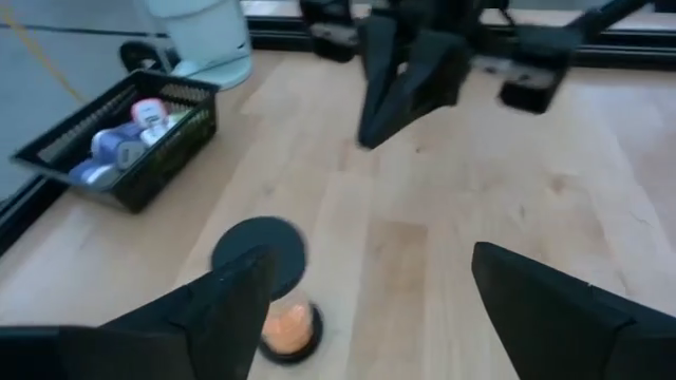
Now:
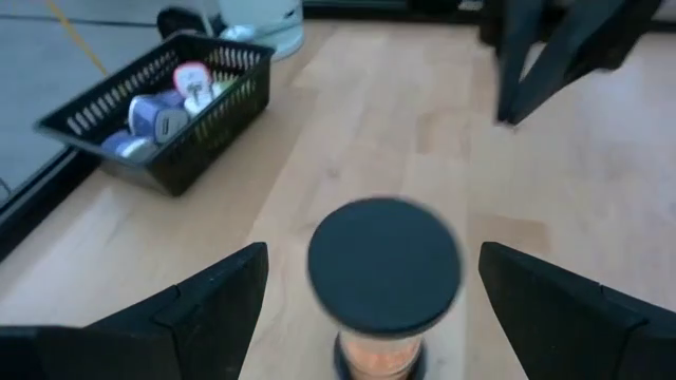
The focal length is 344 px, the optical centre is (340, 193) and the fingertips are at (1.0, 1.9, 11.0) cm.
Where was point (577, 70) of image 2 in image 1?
[427, 105]
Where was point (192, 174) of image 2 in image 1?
[149, 195]
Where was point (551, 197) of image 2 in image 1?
[436, 206]
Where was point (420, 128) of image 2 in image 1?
[342, 149]
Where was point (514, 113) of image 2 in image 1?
[369, 141]
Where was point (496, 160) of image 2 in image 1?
[400, 176]
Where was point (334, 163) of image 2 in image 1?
[270, 181]
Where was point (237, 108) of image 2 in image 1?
[188, 136]
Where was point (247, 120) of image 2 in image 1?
[199, 144]
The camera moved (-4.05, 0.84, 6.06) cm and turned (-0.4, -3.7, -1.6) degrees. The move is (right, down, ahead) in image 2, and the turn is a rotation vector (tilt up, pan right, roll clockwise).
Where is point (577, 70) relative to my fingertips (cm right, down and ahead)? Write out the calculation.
In image 1: (427, 105)
Lens distortion: small
With the camera's turn undone = (427, 105) rotated by (0.4, 3.7, 1.6) degrees = (454, 104)
Parallax in x = 454 - 577 = -123 px
Pixels from centre = 454 - 340 = 114 px
Depth = (focal length × move right - pixels from centre × move ahead) / parallax = (344 × (-4.05) - 114 × 6.06) / (-123) = (-1393.2 - 690.84) / (-123) = -2084.04 / (-123) = 16.9 cm
Right of the camera ≈ 11.8 cm
Down from the camera ≈ -6.2 cm
From the fingertips = (right, down, depth) - fingertips = (11.8, -6.2, 16.9) - (1.0, 1.9, 11.0) = (10.8, -8.1, 5.9) cm
Is that point where the fingertips would close? no
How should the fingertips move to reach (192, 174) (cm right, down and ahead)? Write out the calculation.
In image 1: (149, 195)
Lens distortion: small, but the parallax is too slight for a reliable depth
Depth by eye ≈ 25.7 cm
Right of the camera = (x - centre x) × depth / focal length = (192 - 340) × 25.7 / 344 = -11.1 cm
Down from the camera = (y - centre y) × depth / focal length = (174 - 193) × 25.7 / 344 = -1.4 cm
From the fingertips = (right, down, depth) - fingertips = (-11.1, -1.4, 25.7) - (1.0, 1.9, 11.0) = (-12.1, -3.3, 14.7) cm
Is that point where the fingertips would close? no
